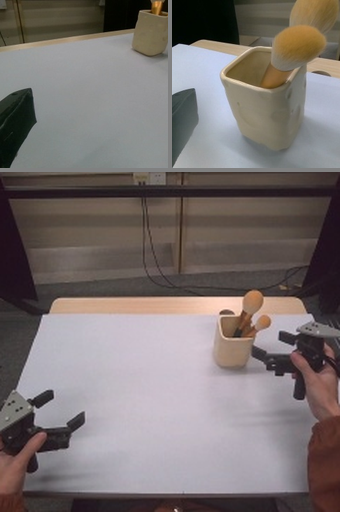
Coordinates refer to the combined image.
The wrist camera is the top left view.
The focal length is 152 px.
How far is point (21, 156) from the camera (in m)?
0.170
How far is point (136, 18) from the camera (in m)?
1.370
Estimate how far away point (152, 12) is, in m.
0.424
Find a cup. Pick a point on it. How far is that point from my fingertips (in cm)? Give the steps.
Where the fingertips would meet: at (102, 94), depth ≈ 11.4 cm
Cup: at (152, 31), depth ≈ 39.1 cm
Forward = object depth − fingertip depth = 39.1 − 11.4 = 27.7 cm
Right of the fingertips ≈ 15.4 cm
Down from the fingertips ≈ -14.3 cm
Distance = √(forward² + right² + down²) = √(27.7² + 15.4² + (-14.3)²) = 34.8 cm
